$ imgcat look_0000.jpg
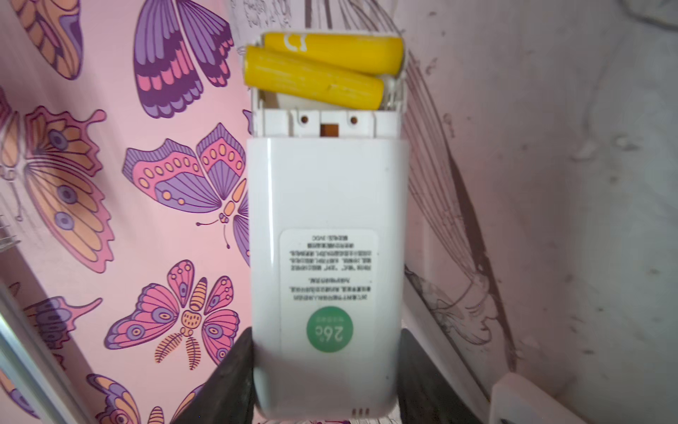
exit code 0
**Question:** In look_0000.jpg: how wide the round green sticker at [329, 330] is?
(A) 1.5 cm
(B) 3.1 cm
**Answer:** A

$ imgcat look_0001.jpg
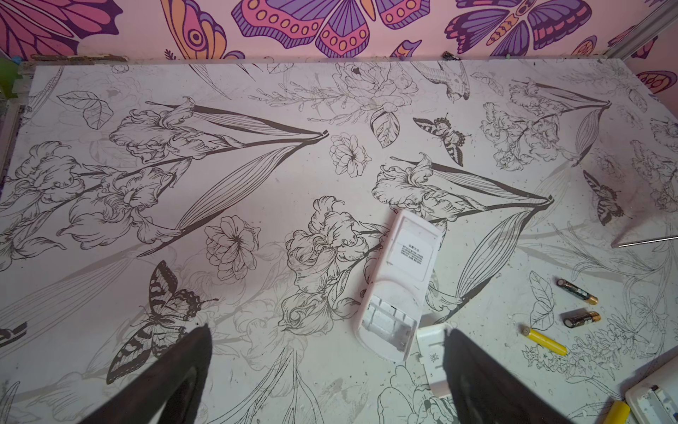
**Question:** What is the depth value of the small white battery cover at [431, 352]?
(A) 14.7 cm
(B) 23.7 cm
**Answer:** B

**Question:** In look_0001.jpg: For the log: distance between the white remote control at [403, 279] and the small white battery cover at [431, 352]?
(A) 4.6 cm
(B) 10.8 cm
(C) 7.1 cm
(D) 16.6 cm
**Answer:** C

